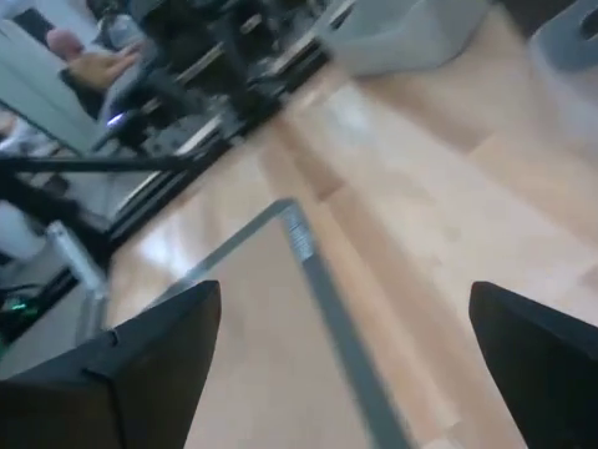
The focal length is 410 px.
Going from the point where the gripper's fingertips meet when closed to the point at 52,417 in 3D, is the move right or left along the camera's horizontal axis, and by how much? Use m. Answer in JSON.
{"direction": "left", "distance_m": 0.042}

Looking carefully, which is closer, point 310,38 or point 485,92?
point 485,92

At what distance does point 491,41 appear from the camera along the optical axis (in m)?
0.438

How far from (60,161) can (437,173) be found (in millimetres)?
559

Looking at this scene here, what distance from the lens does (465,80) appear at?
16.76 inches

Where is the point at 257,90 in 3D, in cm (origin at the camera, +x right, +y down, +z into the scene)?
(-6.7, -21.8, 66.1)

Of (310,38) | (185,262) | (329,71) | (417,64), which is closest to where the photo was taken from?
(417,64)

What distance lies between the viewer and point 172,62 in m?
0.456

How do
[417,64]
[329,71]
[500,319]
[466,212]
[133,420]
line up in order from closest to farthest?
1. [133,420]
2. [500,319]
3. [466,212]
4. [417,64]
5. [329,71]

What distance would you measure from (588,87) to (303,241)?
28.5 centimetres

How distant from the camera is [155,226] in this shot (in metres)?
0.692

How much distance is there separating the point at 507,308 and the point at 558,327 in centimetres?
1.2

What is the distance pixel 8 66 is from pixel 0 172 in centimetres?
357.3

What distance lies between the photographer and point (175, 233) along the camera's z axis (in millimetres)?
627

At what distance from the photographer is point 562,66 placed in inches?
11.82

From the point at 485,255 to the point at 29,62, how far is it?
4130mm

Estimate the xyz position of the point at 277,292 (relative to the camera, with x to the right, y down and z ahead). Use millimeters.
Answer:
(-21, 68, 404)

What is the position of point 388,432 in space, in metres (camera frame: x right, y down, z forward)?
(0.058, 0.134, 0.258)

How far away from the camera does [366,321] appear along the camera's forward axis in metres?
0.320

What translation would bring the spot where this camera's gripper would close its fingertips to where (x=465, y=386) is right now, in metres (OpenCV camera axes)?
(0.090, 0.081, 0.138)

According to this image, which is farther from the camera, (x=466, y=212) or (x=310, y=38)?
(x=310, y=38)

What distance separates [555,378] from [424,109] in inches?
16.00

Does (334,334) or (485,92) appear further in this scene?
(485,92)

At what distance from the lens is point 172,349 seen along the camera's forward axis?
0.078 m

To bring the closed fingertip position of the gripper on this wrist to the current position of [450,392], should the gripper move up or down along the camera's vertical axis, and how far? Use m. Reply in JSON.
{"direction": "down", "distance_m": 0.086}

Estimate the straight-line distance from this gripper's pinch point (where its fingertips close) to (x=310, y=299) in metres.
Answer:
0.266

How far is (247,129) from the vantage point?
67.1 cm
